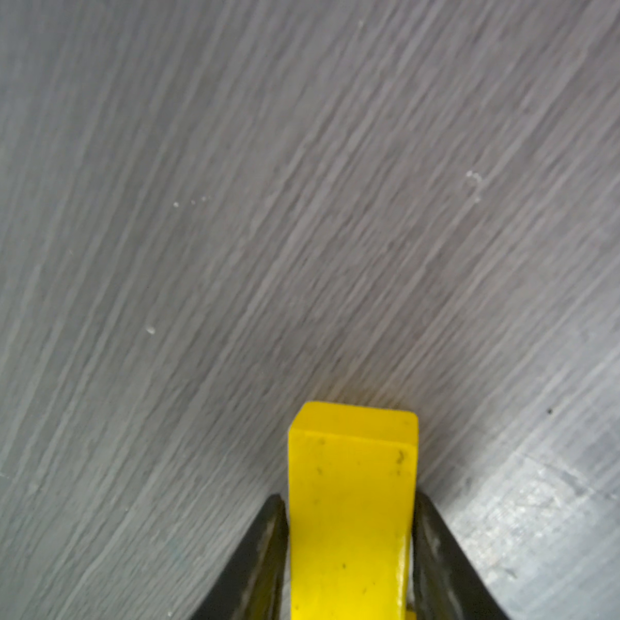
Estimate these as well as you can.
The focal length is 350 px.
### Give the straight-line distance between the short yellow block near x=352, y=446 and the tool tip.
2.6 cm

